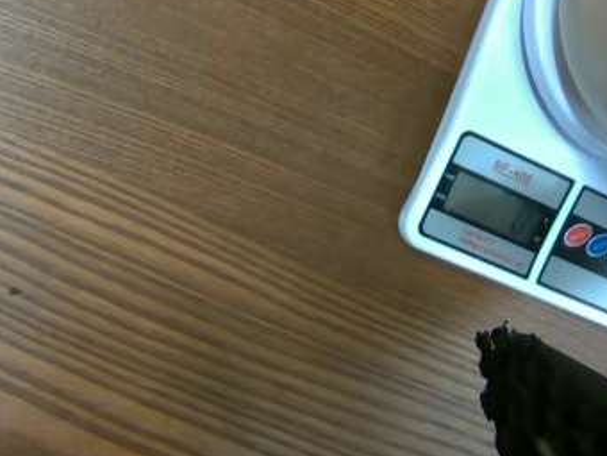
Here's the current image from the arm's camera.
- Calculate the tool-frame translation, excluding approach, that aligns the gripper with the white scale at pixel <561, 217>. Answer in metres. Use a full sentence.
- Move the gripper 0.169 metres to the right and 0.084 metres down.
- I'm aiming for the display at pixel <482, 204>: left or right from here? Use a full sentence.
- The side of the gripper that the display at pixel <482, 204> is on is the right.
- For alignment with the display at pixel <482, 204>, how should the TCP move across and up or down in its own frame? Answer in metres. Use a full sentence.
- Move the gripper 0.126 metres to the right and 0.075 metres down.
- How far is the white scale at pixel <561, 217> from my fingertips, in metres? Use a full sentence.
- The white scale at pixel <561, 217> lies roughly 0.259 metres from the fingertips.
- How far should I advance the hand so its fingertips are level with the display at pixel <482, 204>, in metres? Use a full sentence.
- The forward offset of the display at pixel <482, 204> from the gripper's fingertips along the tool axis is 0.174 metres.
